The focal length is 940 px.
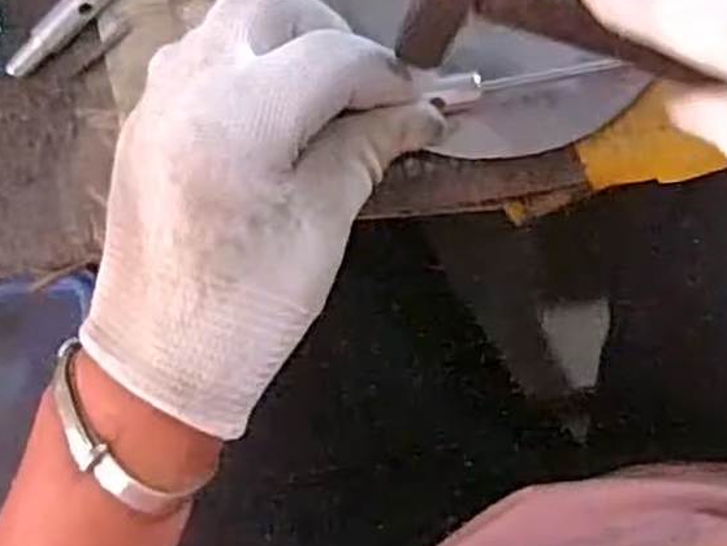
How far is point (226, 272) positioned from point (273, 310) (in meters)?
0.020

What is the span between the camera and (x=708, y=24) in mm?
223

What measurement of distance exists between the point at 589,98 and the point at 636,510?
0.530ft

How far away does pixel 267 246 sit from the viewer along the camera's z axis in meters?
0.266

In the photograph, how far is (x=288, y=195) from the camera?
0.269 meters

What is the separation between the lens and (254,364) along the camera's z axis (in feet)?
0.908

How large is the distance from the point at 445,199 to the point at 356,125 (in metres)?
0.054

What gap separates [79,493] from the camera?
278mm

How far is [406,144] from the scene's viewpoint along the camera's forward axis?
30.2 centimetres

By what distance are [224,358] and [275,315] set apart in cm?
1.9

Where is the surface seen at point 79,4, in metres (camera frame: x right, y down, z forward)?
(-0.102, -0.096, 0.328)

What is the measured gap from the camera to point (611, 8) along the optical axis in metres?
0.238

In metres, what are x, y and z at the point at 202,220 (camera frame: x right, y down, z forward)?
(-0.044, -0.015, 0.257)

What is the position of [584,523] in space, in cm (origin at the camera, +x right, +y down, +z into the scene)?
(8.3, 9.3, 36.9)

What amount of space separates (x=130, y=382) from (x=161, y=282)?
0.032 m

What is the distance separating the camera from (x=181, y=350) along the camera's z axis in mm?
269

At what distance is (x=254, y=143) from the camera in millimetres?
260
